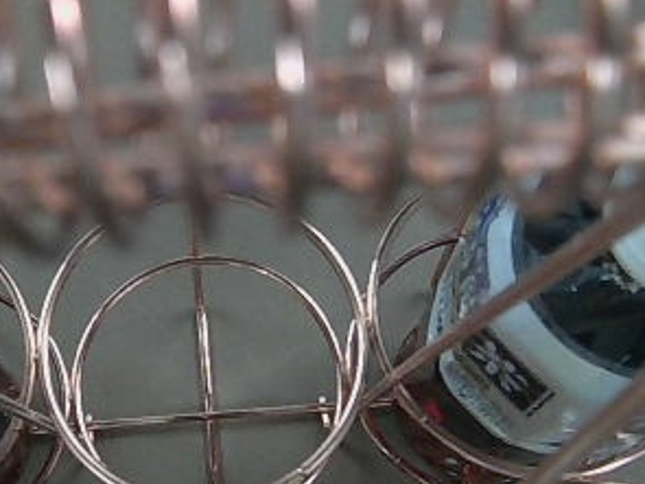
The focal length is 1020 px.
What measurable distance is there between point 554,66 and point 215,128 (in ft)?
0.12

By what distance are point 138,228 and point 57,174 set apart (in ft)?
0.88

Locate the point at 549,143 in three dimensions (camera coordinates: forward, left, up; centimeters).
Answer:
(10.8, -2.3, 1.0)

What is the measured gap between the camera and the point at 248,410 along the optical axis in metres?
0.36

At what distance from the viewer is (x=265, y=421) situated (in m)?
0.37

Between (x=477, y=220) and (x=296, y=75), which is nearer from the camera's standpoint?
(x=296, y=75)

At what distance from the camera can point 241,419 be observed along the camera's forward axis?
0.37 m

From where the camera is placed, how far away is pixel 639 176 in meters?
0.12

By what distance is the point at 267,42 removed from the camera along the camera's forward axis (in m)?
0.42

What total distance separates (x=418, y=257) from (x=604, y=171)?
0.28 meters

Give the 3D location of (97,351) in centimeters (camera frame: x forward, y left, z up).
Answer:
(37.0, 8.3, -4.1)

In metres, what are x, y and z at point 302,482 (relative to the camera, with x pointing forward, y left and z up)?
(0.319, 0.006, -0.076)

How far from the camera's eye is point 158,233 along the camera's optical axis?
38.9 centimetres

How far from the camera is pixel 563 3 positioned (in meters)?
0.44

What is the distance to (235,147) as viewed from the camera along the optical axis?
10.0 centimetres

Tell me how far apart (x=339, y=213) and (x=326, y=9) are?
90 millimetres

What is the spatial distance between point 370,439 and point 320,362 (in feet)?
0.11

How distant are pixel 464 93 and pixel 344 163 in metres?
0.02

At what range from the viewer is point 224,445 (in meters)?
0.36
